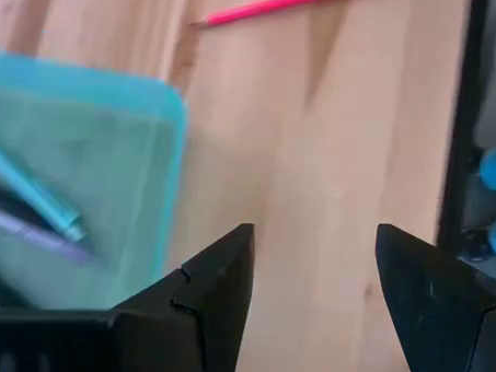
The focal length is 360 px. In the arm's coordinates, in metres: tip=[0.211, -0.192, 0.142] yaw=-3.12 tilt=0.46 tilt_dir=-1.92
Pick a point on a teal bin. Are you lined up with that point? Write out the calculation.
Teal bin: pixel (88, 124)
Going straight down, the gripper lands at: (266, 222)
Gap right in the image ≈ -0.127 m
Gap up in the image ≈ 0.069 m
Image right, in the arm's axes = (cos(yaw), sin(yaw)) = (cos(-3.12), sin(-3.12)) = (-1.000, -0.022)
Image up, in the arm's axes = (-sin(yaw), cos(yaw)) = (0.022, -1.000)
Move = gap right · image right + gap up · image up = -0.127 · (-1.000, -0.022) + 0.069 · (0.022, -1.000) = (0.129, -0.066) m
Goal = tip + move = (0.211, -0.192) + (0.129, -0.066) = (0.340, -0.258) m
Distance to move = √(0.129² + (-0.066)²) = 0.145 m
Lined up (within 0.02 m)? 0.145 ≥ 0.02, so no
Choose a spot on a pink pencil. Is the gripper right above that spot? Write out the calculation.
Pink pencil: pixel (268, 6)
Going straight down, the gripper lands at: (266, 222)
Gap right in the image ≈ 0.001 m
Gap up in the image ≈ 0.164 m
Image right, in the arm's axes = (cos(yaw), sin(yaw)) = (cos(-3.12), sin(-3.12)) = (-1.000, -0.022)
Image up, in the arm's axes = (-sin(yaw), cos(yaw)) = (0.022, -1.000)
Move = gap right · image right + gap up · image up = 0.001 · (-1.000, -0.022) + 0.164 · (0.022, -1.000) = (0.003, -0.164) m
Goal = tip + move = (0.211, -0.192) + (0.003, -0.164) = (0.214, -0.356) m
Distance to move = √(0.003² + (-0.164)²) = 0.164 m
Lined up (within 0.02 m)? 0.164 ≥ 0.02, so no
